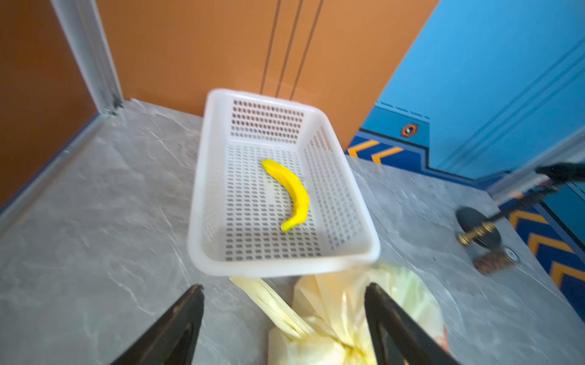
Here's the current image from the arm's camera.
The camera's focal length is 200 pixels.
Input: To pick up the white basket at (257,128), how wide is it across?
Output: 26.4 cm
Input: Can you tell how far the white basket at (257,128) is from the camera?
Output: 48.9 cm
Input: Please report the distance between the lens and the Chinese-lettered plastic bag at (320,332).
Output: 23.6 cm
